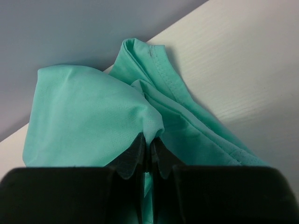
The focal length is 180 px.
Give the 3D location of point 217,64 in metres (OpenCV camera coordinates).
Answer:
(0.055, -0.037, 0.146)

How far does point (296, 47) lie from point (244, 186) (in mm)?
130

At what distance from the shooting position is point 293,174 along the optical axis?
0.117m

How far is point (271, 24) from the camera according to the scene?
126mm

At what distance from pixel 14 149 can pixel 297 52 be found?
441mm

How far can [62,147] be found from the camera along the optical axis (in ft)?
0.656

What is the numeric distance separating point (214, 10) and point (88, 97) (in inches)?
5.33

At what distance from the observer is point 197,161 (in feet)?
0.468

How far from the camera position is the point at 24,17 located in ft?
0.425

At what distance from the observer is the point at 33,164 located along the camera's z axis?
228mm

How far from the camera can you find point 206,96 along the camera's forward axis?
0.150 metres

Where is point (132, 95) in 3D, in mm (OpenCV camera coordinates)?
(-14, -13, 160)

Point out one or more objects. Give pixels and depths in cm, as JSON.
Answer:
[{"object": "light teal-green t-shirt", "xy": [84, 112], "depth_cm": 18.0}]

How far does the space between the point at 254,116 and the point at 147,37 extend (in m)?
0.125

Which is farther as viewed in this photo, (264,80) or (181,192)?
(264,80)

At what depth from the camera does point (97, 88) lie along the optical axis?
0.575 ft

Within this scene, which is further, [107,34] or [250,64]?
[107,34]

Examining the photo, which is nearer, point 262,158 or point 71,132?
point 262,158
